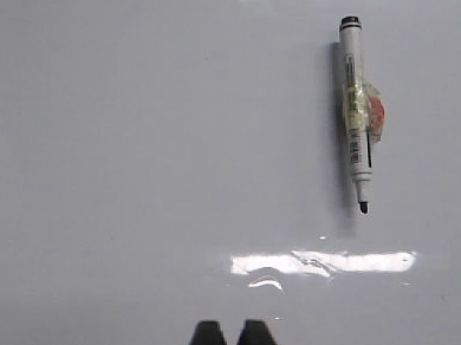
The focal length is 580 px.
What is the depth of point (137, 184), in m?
0.40
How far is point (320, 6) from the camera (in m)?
0.43
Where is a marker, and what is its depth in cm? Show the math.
Position in the image: (355, 93)
Opposite edges: (352, 17), (361, 210)
Span in the image = sqrt((361 - 352)^2 + (210 - 17)^2) = 193 px
True span: about 13.6 cm
Distance from the camera = focal length * true span / span in the image = 580 * 13.6 / 193 = 40.9 cm
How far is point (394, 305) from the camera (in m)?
0.40
